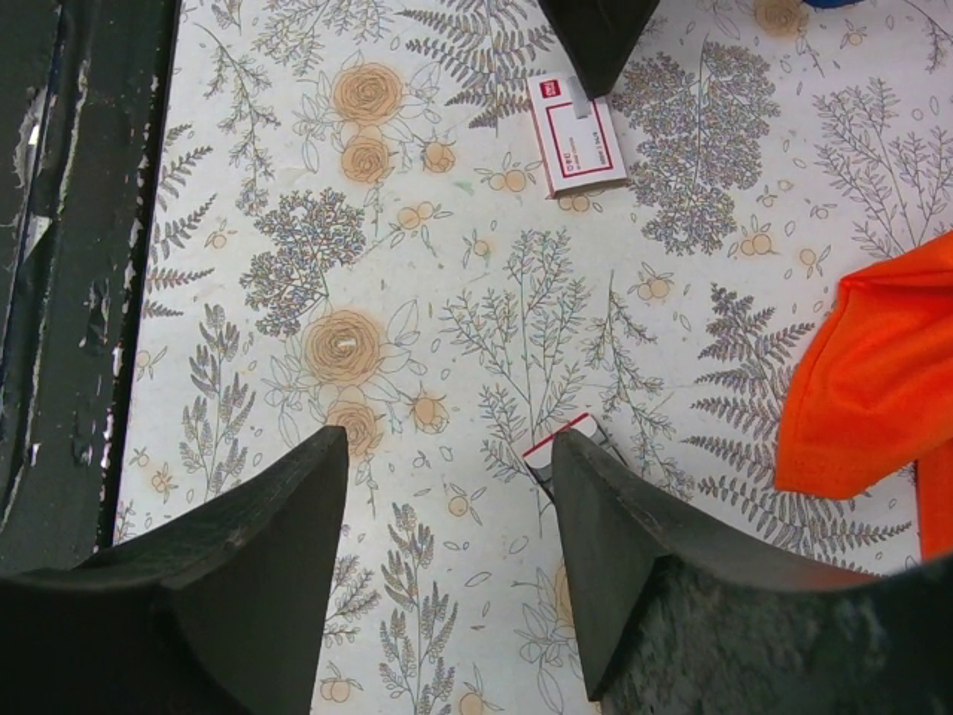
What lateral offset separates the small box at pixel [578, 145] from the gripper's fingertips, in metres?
Right by 0.067 metres

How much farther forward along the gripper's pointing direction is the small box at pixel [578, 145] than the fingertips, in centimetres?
Roughly 22.2 centimetres

